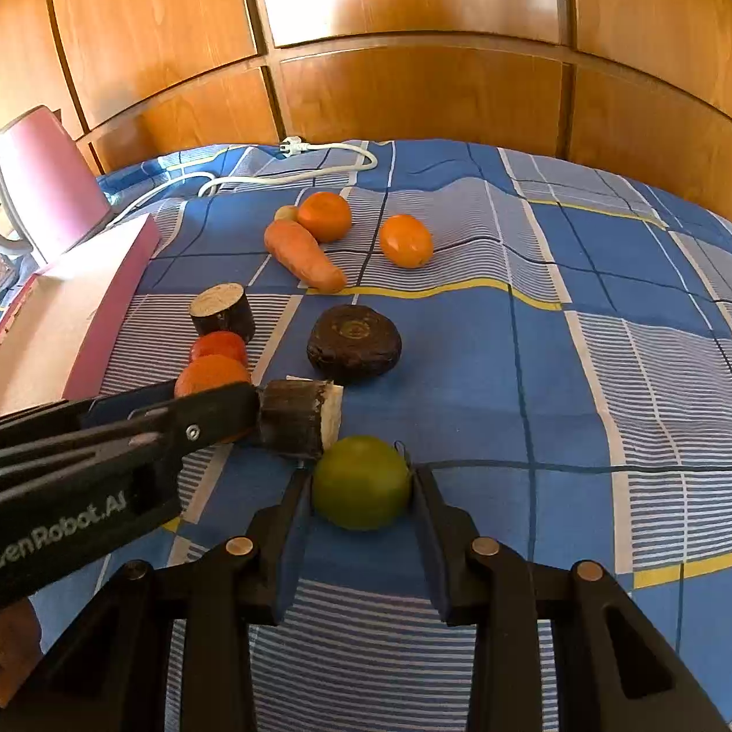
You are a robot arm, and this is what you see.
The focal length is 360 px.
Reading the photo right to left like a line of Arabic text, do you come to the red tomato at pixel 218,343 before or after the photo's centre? after
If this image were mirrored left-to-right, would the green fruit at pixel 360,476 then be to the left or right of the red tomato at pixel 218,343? left
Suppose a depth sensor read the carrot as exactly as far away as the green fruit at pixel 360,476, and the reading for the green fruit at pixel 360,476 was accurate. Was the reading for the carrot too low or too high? too low
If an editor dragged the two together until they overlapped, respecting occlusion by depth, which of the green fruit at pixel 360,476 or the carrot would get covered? the carrot
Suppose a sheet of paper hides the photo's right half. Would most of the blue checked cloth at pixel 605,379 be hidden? yes
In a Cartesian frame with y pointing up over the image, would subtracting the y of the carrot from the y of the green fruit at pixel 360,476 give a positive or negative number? negative
